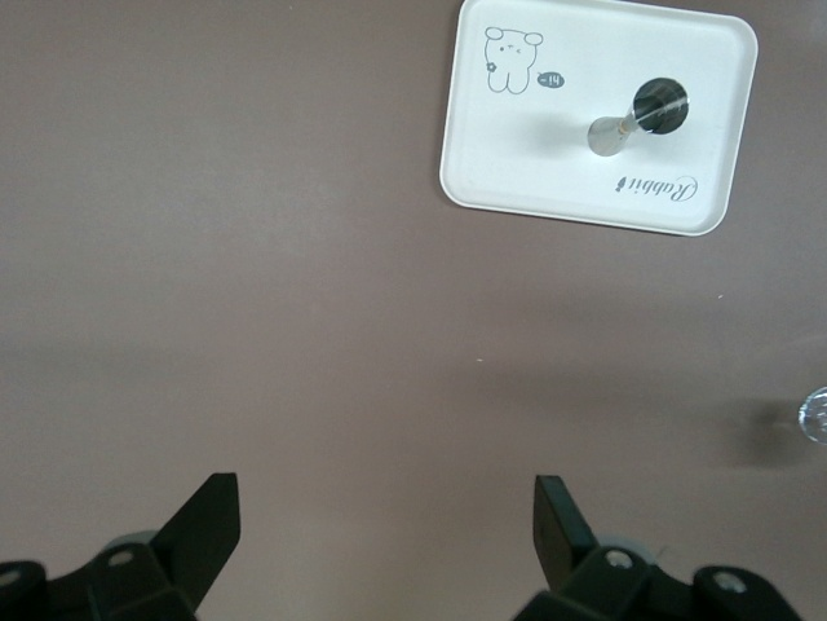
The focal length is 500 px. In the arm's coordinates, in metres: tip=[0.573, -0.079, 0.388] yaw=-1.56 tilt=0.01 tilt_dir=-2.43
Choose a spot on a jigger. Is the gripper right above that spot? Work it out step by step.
Jigger: at (659, 110)
Going straight down, the gripper lands at: (406, 338)
Error right in the image: about 0.216 m
Error up in the image: about 0.203 m
Image right, in the arm's axes = (cos(yaw), sin(yaw)) = (cos(-1.56), sin(-1.56)) = (0.011, -1.000)
Image up, in the arm's axes = (-sin(yaw), cos(yaw)) = (1.000, 0.011)
Move = error right * image right + error up * image up = 0.216 * (0.011, -1.000) + 0.203 * (1.000, 0.011) = (0.205, -0.214) m
Goal = tip + move = (0.573, -0.079) + (0.205, -0.214) = (0.778, -0.293) m
Length of the move = sqrt(0.205^2 + (-0.214)^2) = 0.296 m
Lined up (within 0.02 m)? 0.296 >= 0.02, so no
